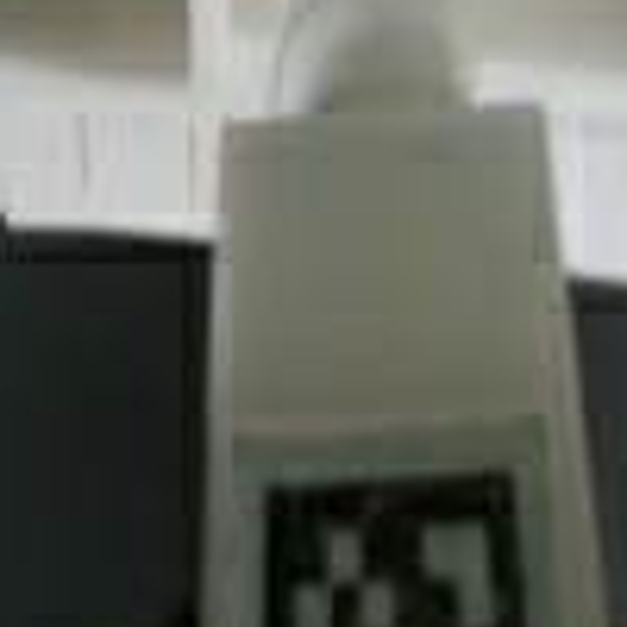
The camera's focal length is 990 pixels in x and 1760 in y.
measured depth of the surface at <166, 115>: 18.0 cm.
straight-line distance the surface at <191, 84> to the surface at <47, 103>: 2.6 cm.
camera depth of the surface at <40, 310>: 24.0 cm.
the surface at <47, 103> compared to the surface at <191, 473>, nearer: The surface at <47, 103>.
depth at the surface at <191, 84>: 17.8 cm.
